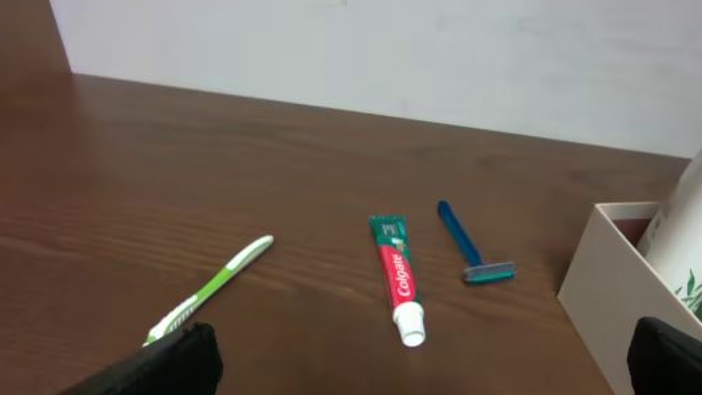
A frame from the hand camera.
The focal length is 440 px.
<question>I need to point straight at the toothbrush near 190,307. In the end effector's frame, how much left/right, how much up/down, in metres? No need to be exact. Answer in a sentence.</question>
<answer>Aligning the claw with the toothbrush near 190,307 in the gripper frame takes 0.15 m to the left and 0.13 m down.</answer>
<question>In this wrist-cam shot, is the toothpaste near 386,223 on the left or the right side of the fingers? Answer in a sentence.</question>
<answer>Horizontally, the toothpaste near 386,223 is offset from the gripper to the left.</answer>
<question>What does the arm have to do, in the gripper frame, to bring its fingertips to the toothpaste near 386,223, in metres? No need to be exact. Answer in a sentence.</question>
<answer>Measured from the fingertips in the gripper's own frame, the toothpaste near 386,223 lies 0.03 m to the left, 0.13 m down and 0.27 m forward.</answer>
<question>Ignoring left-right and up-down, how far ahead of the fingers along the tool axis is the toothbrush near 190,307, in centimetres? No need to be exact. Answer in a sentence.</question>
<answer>The fingertips would draw level with the toothbrush near 190,307 after a forward move of 16 cm.</answer>
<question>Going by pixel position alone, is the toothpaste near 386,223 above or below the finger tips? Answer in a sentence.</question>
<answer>In the image, the toothpaste near 386,223 is above the finger tips.</answer>
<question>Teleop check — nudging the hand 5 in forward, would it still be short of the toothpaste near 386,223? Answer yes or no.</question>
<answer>yes</answer>
